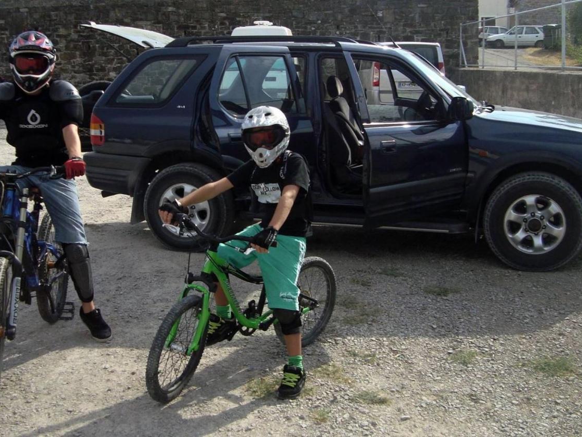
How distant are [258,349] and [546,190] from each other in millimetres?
2935

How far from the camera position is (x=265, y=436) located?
3.66m

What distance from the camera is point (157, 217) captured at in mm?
6848

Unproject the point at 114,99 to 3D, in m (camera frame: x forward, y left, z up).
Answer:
(7.01, 1.68, 1.13)

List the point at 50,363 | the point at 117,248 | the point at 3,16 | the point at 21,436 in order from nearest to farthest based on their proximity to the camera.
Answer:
1. the point at 21,436
2. the point at 50,363
3. the point at 117,248
4. the point at 3,16

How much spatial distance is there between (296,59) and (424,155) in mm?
1502

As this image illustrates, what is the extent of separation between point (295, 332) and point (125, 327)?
150cm

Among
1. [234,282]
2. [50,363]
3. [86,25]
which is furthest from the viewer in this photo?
[86,25]

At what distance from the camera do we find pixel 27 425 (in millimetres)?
3731

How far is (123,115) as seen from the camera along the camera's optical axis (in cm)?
694

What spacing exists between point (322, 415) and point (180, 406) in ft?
2.48

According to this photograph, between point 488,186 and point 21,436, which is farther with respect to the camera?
point 488,186

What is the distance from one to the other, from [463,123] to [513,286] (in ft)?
4.90

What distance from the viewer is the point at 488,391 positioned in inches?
163

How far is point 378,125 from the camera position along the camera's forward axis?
6.26 metres

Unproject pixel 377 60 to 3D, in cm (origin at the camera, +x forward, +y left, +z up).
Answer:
(667, -78, 143)

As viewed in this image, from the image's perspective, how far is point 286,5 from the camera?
23438 millimetres

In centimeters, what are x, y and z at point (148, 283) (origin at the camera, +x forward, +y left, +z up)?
(599, 116, -53)

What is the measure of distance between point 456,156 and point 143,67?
3054 mm

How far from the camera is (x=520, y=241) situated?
6.23m

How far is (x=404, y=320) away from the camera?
522 centimetres

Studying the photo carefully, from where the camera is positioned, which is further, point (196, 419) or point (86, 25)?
point (86, 25)

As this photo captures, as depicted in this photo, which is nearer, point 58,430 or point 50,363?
point 58,430
